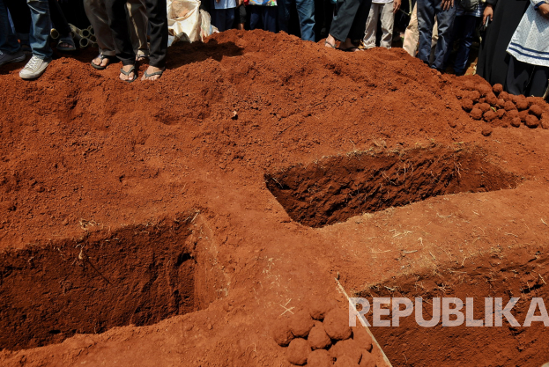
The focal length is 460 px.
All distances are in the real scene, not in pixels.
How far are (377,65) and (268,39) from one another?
5.15ft

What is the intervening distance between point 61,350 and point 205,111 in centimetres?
283

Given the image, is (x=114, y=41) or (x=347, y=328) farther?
(x=114, y=41)

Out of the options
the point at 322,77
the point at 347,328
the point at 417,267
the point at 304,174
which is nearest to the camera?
the point at 347,328

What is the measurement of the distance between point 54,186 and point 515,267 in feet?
13.6

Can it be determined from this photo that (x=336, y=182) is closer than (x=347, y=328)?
No

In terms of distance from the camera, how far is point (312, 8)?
24.0 ft

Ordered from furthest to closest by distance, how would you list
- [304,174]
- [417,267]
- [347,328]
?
[304,174]
[417,267]
[347,328]

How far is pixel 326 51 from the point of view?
20.9 ft

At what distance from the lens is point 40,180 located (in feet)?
13.6

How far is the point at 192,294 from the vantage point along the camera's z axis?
424cm

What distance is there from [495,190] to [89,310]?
14.0ft

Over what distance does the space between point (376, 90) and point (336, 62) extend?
669 mm

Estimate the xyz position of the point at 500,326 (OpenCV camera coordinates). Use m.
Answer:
(2.14, 1.35, 4.15)

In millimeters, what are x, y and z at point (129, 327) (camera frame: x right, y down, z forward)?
(-1005, 1009, 3209)

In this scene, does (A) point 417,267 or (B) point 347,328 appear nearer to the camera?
(B) point 347,328

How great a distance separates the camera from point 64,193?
4.11 meters

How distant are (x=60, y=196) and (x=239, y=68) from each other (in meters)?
2.54

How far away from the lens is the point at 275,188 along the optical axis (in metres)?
4.79

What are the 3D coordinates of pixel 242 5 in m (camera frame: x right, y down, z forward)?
(-0.49, -2.77, 7.21)

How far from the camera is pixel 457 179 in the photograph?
545 centimetres

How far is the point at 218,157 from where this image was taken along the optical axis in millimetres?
4692

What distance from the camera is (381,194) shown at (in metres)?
5.30
